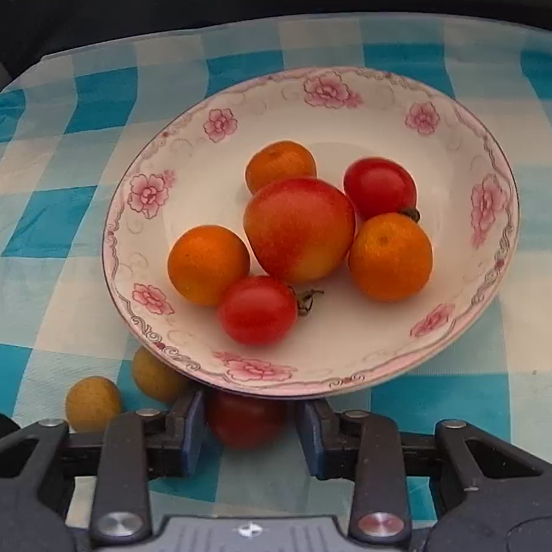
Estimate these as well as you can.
Suppose the big red-orange fruit at (299, 223) and the yellow-green fruit at (94, 401) trade spots. Would the big red-orange fruit at (299, 223) then be the one farther right in the image? Answer: No
Counting pixel columns from the left edge, does the yellow-green fruit at (94, 401) come before the middle column? Answer: Yes
If a gradient fades the image to black at its bottom edge, which of the big red-orange fruit at (299, 223) or the red cherry tomato at (256, 309) would be dimmed more? Answer: The red cherry tomato
